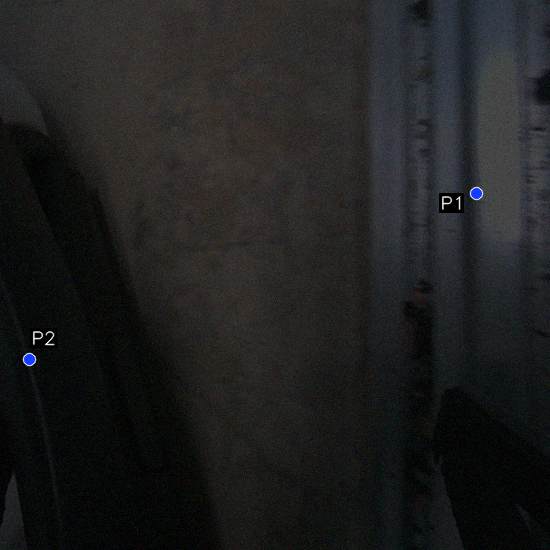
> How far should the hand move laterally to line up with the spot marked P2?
About 1.4 inches to the left, I think.
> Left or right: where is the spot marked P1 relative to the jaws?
Right!
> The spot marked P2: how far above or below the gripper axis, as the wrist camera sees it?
About 0.5 inches up.
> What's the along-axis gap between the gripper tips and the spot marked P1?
Looks like 1.3 inches.
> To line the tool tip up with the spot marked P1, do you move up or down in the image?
Up, as the camera sees it.
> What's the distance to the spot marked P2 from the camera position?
Looks like 3.6 inches.
